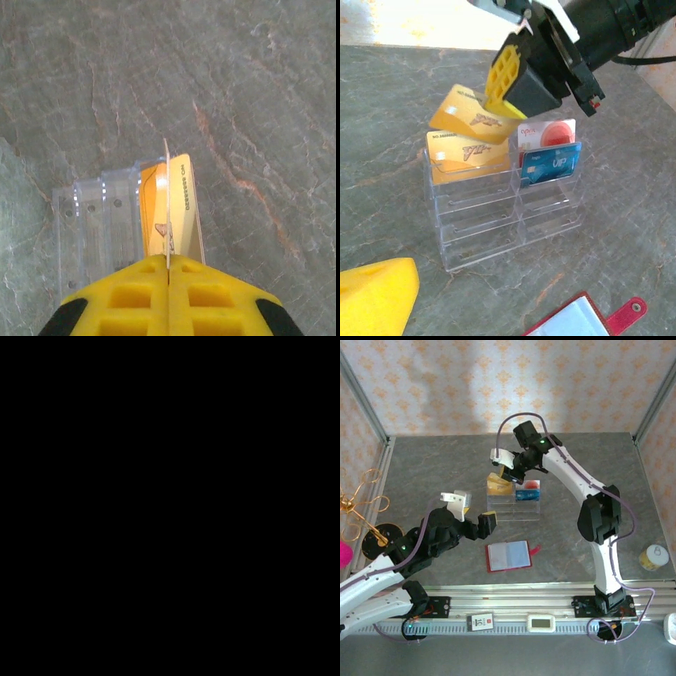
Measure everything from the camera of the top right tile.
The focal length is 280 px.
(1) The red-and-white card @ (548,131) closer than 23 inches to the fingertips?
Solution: Yes
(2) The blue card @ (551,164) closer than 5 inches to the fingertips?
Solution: No
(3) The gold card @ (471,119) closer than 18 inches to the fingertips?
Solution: Yes
